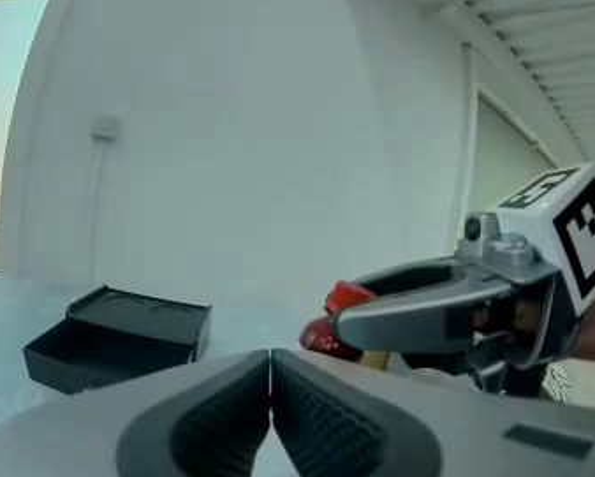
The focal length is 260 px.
Need to know the nearer one: the box seen at 118,337 or the spot at pixel 53,111.

box seen at 118,337

Using depth, how far is the spot at pixel 319,418 from the box seen at 118,337? (Unit: centimetres) Leave out the unit.

44.1

From this vantage point, how far off is the spot at pixel 51,229? (Unit: centimetres) Leave out the unit.

74.1

Estimate how far from the lens the spot at pixel 298,178 is. (Unit: centimetres) Leave out the unit.

110.0

The spot at pixel 106,92 or the spot at pixel 493,50, farther from camera?

spot at pixel 493,50

Estimate depth: the spot at pixel 236,287. (Unit: centimetres) Leave out the unit.

106.9

Estimate the distance between the camera and the spot at pixel 319,418. (Unit: centimetres) Leave out the unit.

7.7

